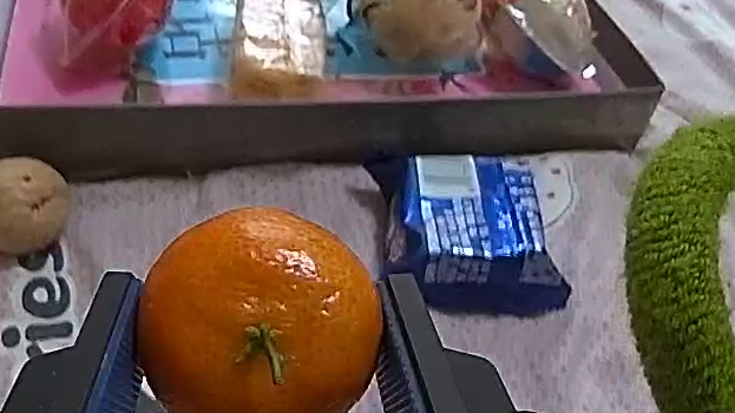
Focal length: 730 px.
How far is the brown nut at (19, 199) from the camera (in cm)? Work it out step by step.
Real size ≈ 3.3 cm
Edge pixels: (19, 157), (19, 255)
Size in pixels = 255 - 157 = 98 px
Depth = focal length × real size / size in pixels = 730 × 3.3 / 98 = 24.6 cm
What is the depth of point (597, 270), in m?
0.249
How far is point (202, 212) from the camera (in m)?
0.258
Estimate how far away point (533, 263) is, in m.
0.222
